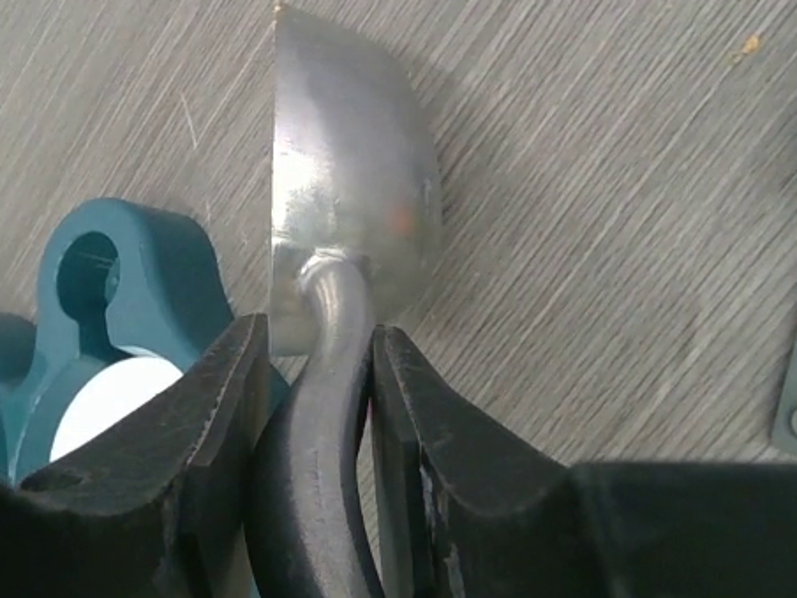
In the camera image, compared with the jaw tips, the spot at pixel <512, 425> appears lower.
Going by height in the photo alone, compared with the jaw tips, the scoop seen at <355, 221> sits higher.
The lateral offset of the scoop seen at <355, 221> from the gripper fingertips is 0.8 cm to the right.
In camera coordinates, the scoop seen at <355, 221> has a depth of 16.3 cm.
